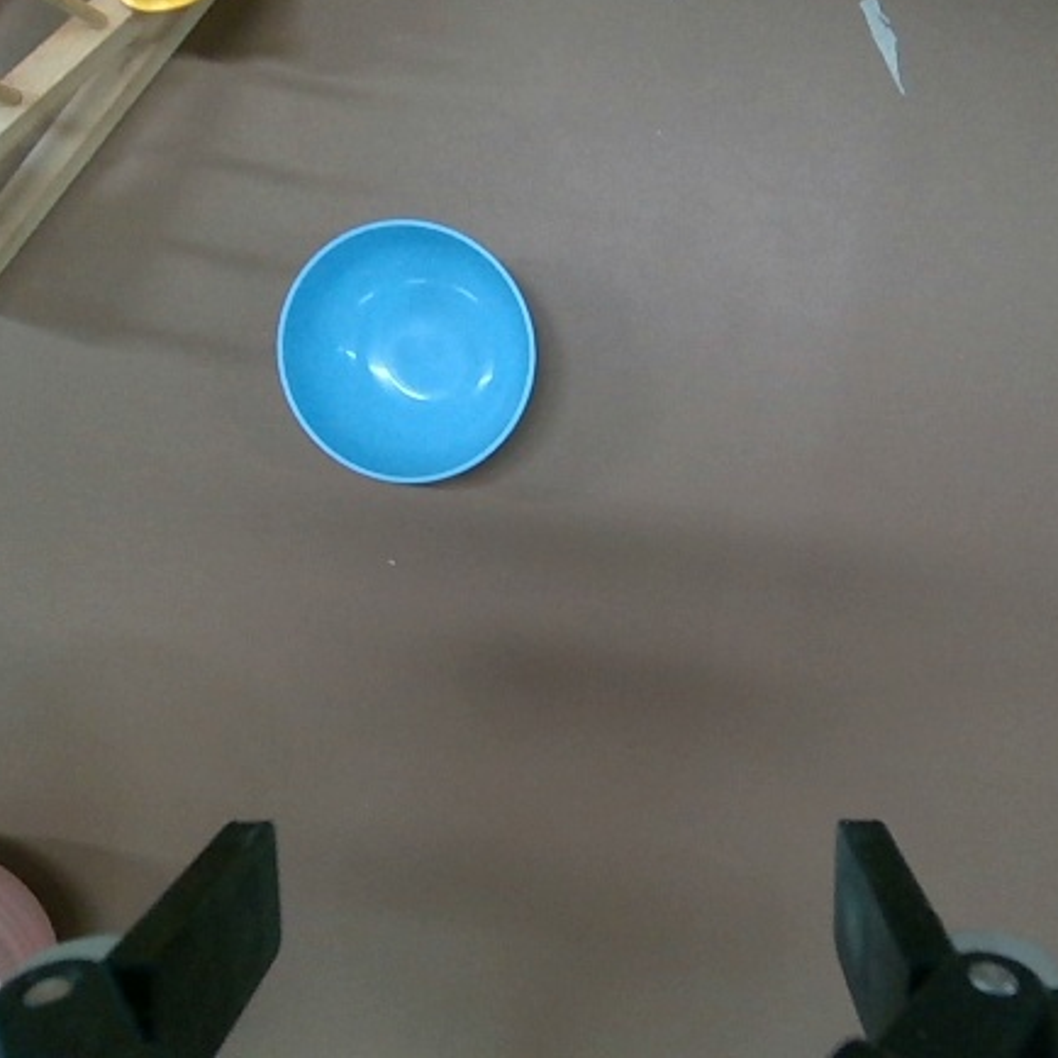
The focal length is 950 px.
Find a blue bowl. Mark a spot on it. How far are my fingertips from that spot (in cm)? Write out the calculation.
Where the fingertips would meet: at (560, 840), depth ≈ 16.4 cm
Blue bowl: at (403, 340), depth ≈ 52.1 cm
Forward = object depth - fingertip depth = 52.1 - 16.4 = 35.7 cm
Right of the fingertips ≈ -10.9 cm
Down from the fingertips ≈ -14.2 cm
Straight-line distance = √(forward² + right² + down²) = √(35.7² + (-10.9)² + (-14.2)²) = 39.9 cm
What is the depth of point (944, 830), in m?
0.561
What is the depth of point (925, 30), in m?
0.502
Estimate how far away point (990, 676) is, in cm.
54.7
